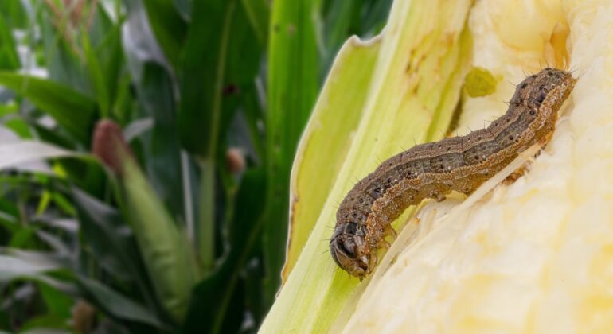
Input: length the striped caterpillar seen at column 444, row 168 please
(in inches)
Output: approx. 1.3in
